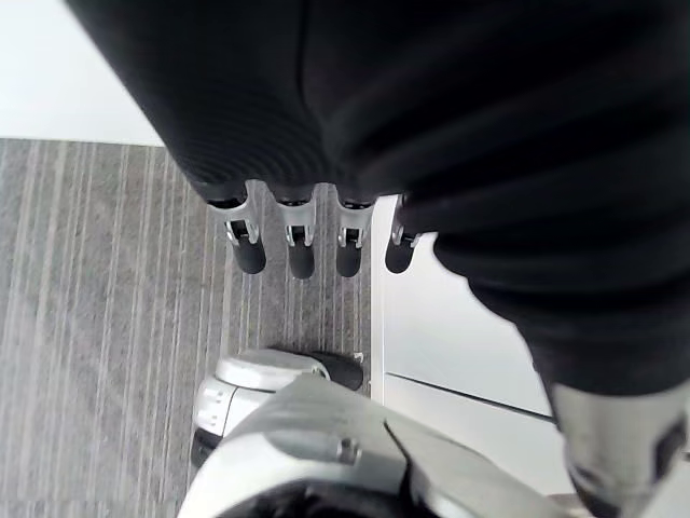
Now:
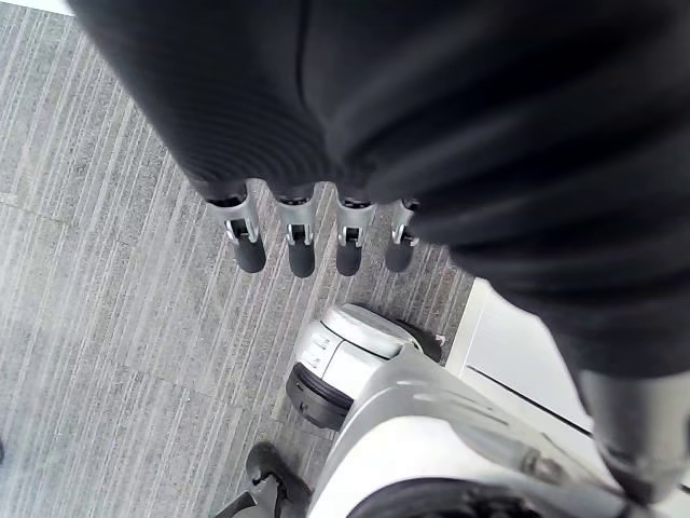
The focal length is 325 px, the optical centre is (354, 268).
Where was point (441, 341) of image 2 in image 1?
[360, 358]
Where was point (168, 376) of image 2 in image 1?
[75, 494]
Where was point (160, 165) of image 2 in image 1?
[13, 263]
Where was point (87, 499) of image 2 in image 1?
out of view
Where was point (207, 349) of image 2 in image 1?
[114, 448]
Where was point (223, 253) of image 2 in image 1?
[110, 337]
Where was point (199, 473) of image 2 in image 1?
out of view
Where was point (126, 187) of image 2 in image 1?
out of view
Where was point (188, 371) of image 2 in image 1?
[97, 482]
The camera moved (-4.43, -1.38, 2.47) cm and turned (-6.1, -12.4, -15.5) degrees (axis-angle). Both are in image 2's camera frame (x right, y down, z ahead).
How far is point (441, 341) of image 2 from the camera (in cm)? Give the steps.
Same point in image 1: (360, 358)
Lens distortion: small
Without the rotation = (360, 358) rotated by (6.1, 12.4, 15.5) degrees = (410, 331)
Parallax in x = 410 - 441 = -31 px
Pixels from centre = 410 - 354 = 56 px
Depth = (focal length * move right - pixels from centre * move ahead) / parallax = (325 * (-4.43) - 56 * 2.47) / (-31) = (-1439.75 - 138.32) / (-31) = -1578.07 / (-31) = 50.9 cm
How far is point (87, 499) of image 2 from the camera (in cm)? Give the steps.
Same point in image 1: out of view, so can't triangulate
Depth ≈ 54.8 cm
